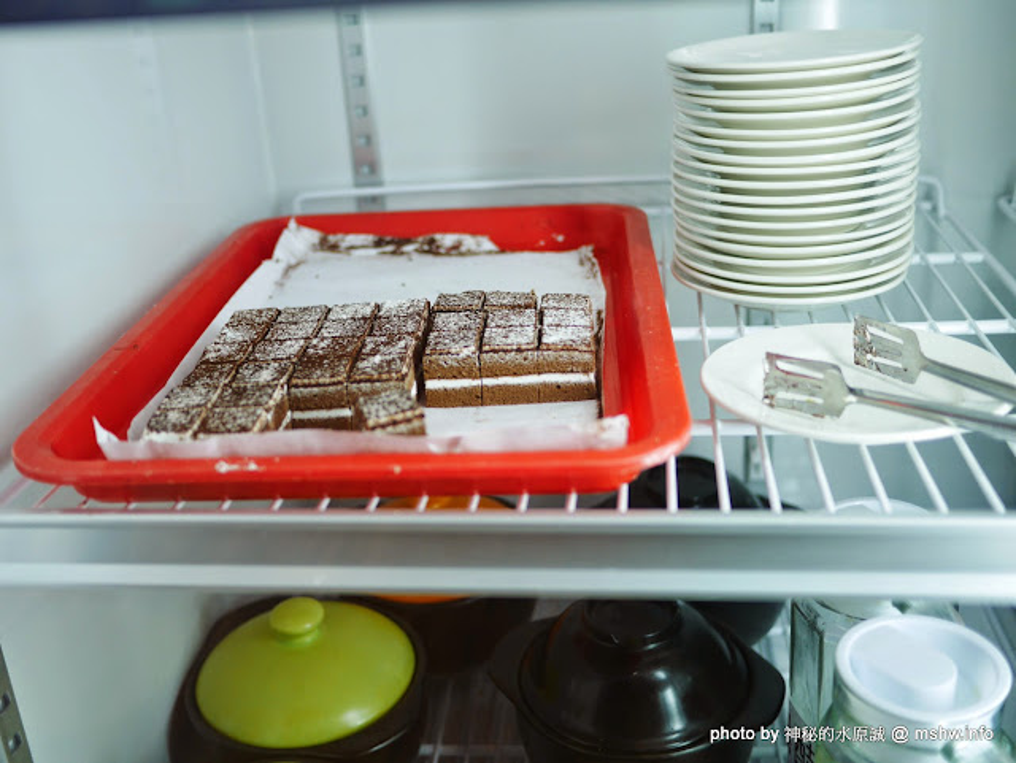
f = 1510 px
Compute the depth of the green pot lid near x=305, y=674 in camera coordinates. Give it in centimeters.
approx. 90.6 centimeters
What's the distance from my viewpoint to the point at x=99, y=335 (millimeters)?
approx. 903 millimeters
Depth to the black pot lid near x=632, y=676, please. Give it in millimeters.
approx. 855 millimeters
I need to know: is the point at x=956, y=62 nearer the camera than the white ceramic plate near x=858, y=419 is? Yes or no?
no
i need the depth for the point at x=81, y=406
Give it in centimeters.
approx. 81.1 centimeters
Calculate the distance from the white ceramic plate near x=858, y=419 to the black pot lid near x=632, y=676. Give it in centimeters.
approx. 21.1 centimeters
